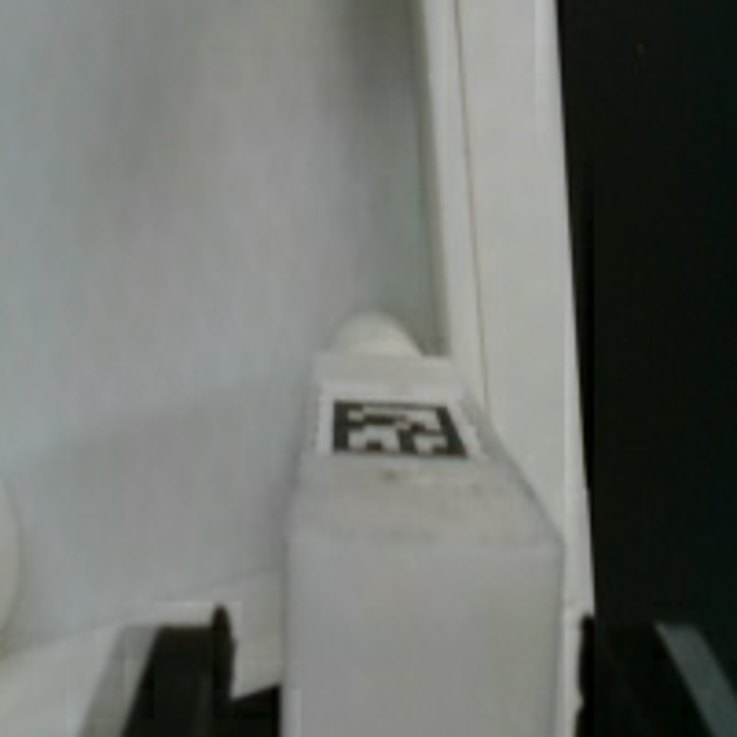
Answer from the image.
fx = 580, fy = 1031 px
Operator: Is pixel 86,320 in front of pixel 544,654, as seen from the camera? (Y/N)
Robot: N.
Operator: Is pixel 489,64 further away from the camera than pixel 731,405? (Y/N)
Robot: N.
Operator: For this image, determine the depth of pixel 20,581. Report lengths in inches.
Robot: 6 inches.
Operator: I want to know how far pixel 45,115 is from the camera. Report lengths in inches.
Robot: 6 inches.
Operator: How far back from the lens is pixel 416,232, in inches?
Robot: 6 inches.
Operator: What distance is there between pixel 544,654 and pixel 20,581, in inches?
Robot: 6 inches.
